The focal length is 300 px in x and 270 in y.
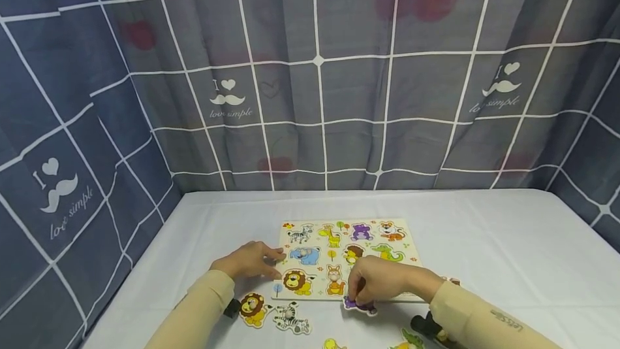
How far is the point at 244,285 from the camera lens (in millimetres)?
628

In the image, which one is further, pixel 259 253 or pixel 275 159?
pixel 275 159

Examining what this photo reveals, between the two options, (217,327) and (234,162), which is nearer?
(217,327)

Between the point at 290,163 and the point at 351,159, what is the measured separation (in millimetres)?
164

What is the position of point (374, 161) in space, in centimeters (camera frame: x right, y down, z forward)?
(16.7, -4.0, 80.1)

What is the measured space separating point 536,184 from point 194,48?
0.93 metres

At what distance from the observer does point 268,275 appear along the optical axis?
2.028 ft

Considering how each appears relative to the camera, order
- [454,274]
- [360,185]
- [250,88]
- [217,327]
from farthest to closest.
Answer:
[360,185] → [250,88] → [454,274] → [217,327]

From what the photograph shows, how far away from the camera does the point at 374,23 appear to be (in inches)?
23.32

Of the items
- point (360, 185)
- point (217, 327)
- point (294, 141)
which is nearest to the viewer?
point (217, 327)

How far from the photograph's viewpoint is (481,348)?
0.40m

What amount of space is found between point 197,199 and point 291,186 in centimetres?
28.0

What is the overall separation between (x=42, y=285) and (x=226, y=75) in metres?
0.54

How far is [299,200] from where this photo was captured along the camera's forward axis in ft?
2.78

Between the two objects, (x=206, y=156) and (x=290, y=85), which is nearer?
(x=290, y=85)

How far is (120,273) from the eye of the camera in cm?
61.4

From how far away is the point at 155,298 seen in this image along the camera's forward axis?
594 mm

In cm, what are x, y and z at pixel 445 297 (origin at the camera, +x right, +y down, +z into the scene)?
(18.3, 18.4, 43.5)

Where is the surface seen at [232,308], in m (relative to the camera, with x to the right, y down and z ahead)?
(-0.139, 0.266, 0.544)

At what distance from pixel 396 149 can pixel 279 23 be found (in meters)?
0.43

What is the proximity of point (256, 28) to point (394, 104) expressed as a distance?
13.98 inches

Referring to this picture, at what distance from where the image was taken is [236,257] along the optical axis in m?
0.56

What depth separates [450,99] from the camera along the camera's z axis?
2.222ft
